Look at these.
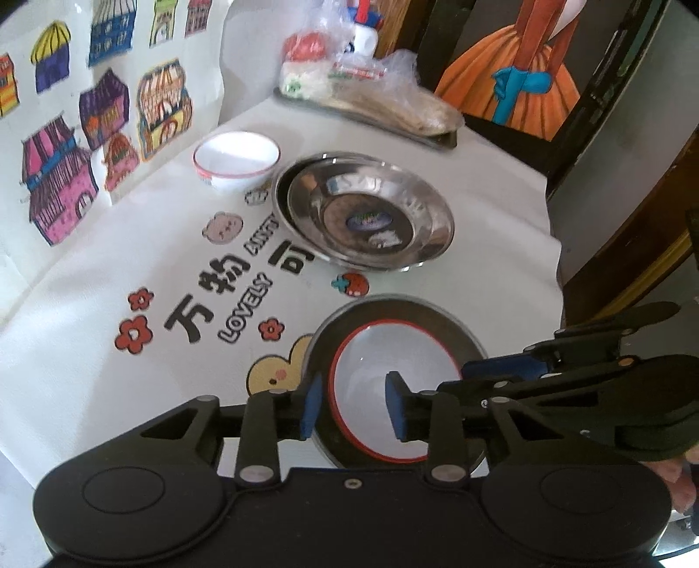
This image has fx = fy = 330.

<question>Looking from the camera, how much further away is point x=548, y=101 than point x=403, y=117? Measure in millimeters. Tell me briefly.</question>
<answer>395 mm farther.</answer>
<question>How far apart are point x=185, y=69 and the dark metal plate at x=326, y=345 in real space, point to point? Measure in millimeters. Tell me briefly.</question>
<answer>About 334 mm.</answer>
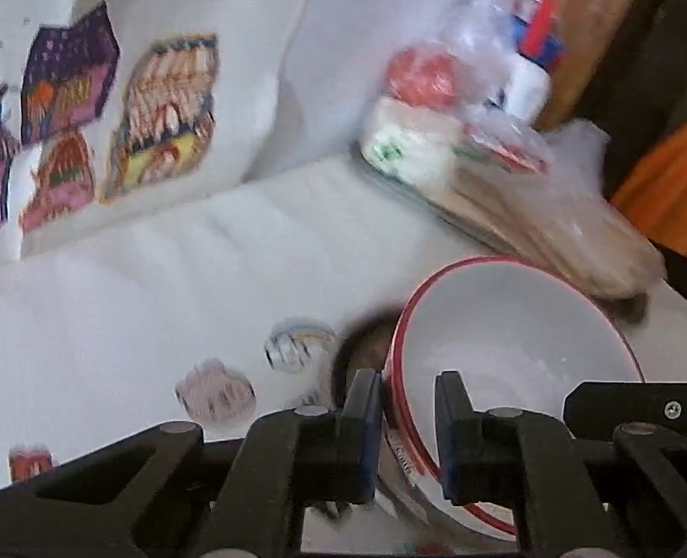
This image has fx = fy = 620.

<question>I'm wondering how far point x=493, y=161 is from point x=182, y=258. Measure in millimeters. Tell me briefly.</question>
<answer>About 273 mm.</answer>
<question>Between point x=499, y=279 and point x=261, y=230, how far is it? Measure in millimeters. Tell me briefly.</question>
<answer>About 255 mm, straight-line.</answer>
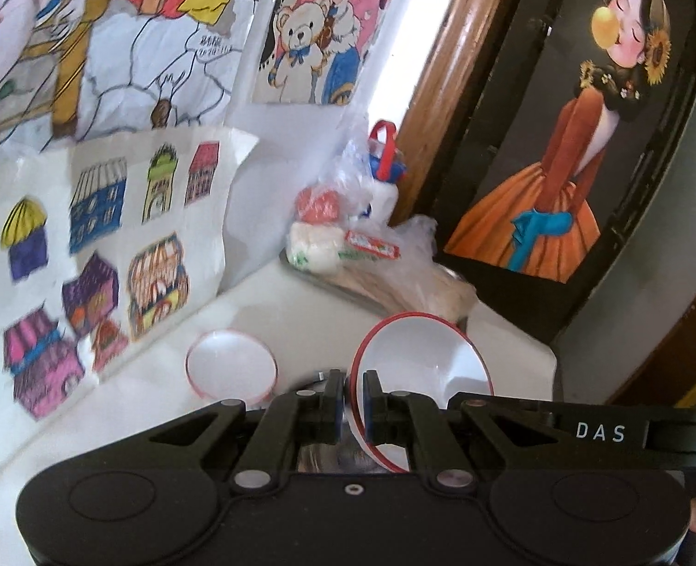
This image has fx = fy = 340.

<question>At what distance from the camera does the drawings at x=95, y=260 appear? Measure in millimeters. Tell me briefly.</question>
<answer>Around 215 mm.</answer>
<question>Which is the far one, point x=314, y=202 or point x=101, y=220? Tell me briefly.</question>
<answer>Point x=314, y=202 is deeper.</answer>
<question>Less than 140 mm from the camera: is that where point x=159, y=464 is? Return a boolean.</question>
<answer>True</answer>
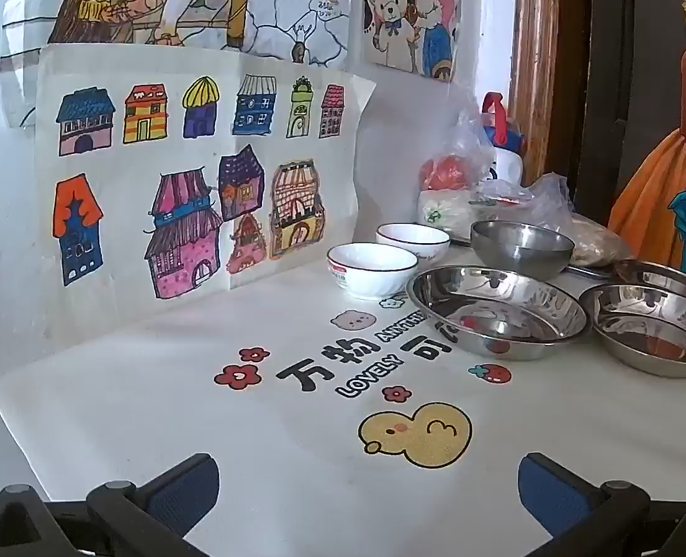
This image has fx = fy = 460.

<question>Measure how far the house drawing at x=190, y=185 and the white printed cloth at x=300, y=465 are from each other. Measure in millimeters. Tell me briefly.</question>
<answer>They're about 262 mm apart.</answer>
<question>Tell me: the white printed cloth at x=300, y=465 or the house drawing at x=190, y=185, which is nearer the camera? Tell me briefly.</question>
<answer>It looks like the white printed cloth is nearer.</answer>
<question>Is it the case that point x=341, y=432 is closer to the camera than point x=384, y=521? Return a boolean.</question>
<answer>False</answer>
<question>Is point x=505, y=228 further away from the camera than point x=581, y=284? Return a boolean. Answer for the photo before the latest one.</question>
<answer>False</answer>
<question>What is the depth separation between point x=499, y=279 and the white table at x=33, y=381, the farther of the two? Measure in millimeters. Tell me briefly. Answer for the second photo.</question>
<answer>It's 69 mm farther away.</answer>
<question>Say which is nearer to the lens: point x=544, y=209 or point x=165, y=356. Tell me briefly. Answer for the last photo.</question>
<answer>Point x=165, y=356 is nearer.</answer>
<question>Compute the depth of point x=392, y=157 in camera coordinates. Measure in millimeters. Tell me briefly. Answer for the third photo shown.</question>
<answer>Approximately 509 mm.</answer>
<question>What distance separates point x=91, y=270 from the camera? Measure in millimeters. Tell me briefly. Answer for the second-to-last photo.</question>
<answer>It's roughly 214 mm from the lens.</answer>
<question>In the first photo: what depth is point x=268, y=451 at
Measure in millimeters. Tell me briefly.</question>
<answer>Estimated at 67 mm.</answer>
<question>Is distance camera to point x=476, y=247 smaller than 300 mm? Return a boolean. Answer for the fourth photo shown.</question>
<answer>False</answer>
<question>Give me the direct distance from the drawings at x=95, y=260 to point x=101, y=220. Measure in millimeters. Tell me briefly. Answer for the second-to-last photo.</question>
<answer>The distance is about 33 mm.</answer>
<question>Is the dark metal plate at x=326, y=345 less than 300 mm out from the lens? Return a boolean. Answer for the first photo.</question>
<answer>True</answer>
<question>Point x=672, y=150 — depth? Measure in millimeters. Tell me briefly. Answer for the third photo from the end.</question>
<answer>Approximately 852 mm.</answer>
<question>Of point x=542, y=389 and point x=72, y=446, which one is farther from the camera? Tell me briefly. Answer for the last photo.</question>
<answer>My answer is point x=542, y=389.</answer>
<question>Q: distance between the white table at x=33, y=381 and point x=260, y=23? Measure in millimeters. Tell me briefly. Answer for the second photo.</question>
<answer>It comes to 249 mm.</answer>
